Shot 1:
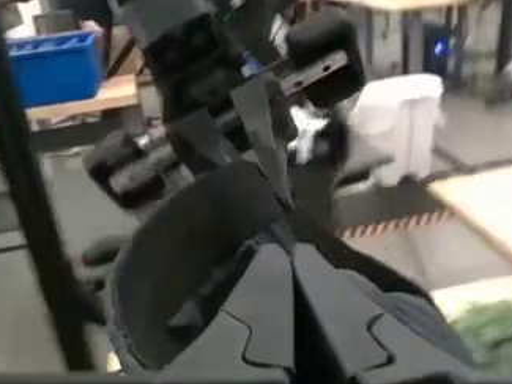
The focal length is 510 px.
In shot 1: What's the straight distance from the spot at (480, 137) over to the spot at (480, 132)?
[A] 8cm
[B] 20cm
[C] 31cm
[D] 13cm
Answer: A
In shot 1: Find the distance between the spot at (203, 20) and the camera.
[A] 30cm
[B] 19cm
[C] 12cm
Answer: A
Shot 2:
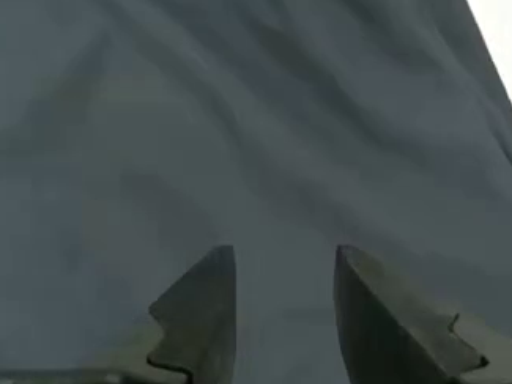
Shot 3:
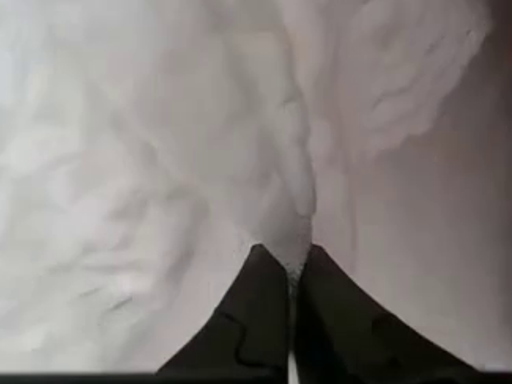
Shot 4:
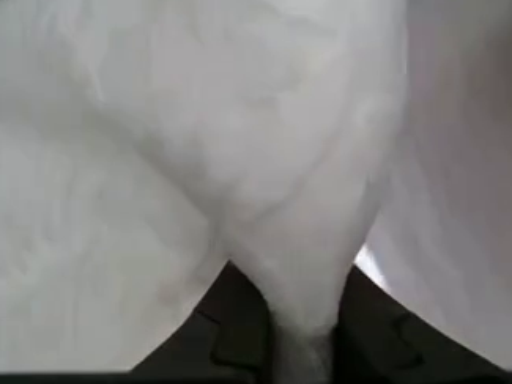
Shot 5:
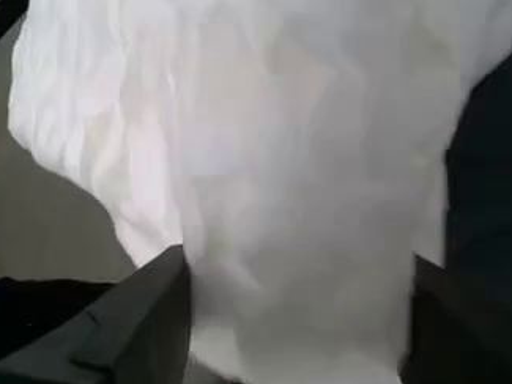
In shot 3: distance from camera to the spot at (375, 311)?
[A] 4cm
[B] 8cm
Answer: B
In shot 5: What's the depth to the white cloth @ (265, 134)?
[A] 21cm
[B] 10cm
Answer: B
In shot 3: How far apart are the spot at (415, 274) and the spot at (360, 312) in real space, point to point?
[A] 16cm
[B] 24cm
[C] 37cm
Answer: A
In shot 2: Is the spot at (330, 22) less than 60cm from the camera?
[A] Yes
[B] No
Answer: A
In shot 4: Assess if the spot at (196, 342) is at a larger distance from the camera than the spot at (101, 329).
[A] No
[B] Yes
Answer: A
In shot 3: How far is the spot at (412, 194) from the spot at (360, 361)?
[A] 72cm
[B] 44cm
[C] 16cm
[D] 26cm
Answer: C
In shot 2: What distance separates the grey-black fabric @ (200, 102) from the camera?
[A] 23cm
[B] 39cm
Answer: A
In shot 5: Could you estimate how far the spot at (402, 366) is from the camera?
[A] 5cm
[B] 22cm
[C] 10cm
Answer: C
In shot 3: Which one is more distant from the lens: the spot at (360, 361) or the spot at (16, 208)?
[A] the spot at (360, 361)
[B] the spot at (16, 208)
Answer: B
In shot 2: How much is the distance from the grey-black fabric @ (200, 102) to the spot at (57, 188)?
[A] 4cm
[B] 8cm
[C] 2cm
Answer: B
